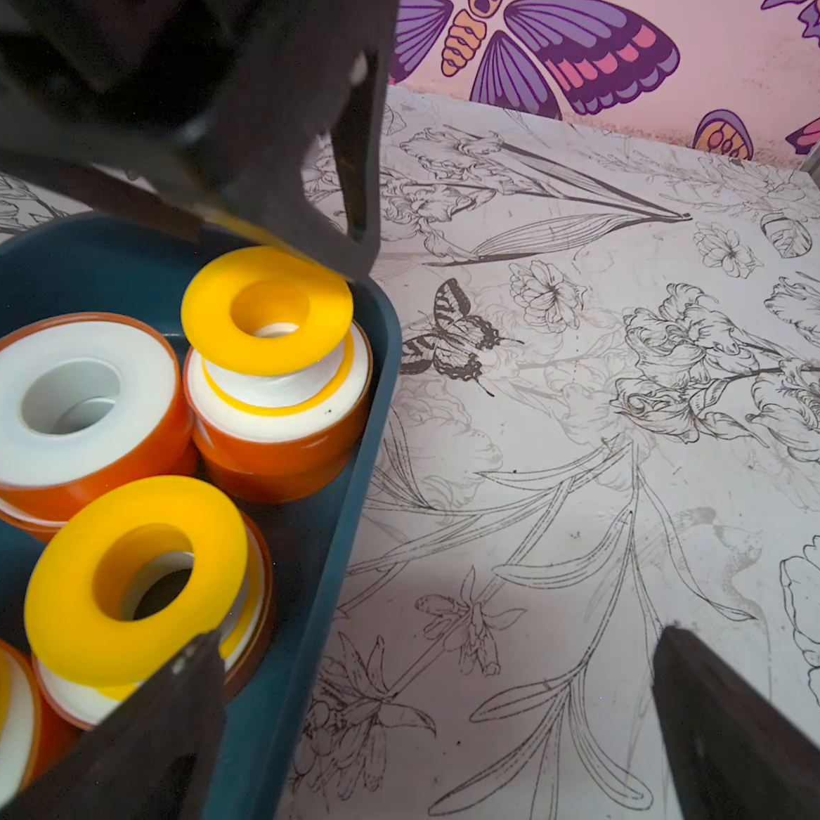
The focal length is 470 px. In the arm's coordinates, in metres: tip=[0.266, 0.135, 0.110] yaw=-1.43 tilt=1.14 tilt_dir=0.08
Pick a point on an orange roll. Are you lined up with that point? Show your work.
Orange roll: at (284, 450)
Spot straight below the gripper: (403, 724)
Error right in the image ≈ -0.053 m
Error up in the image ≈ 0.074 m
Image right, in the arm's axes = (cos(yaw), sin(yaw)) = (cos(-1.43), sin(-1.43)) = (0.140, -0.990)
Image up, in the arm's axes = (-sin(yaw), cos(yaw)) = (0.990, 0.140)
Move = error right × image right + error up × image up = -0.053 × (0.140, -0.990) + 0.074 × (0.990, 0.140) = (0.066, 0.063) m
New position = tip + move = (0.266, 0.135) + (0.066, 0.063) = (0.332, 0.198) m
Distance to move = √(0.066² + 0.063²) = 0.091 m
Lined up (within 0.02 m)? 0.091 ≥ 0.02, so no
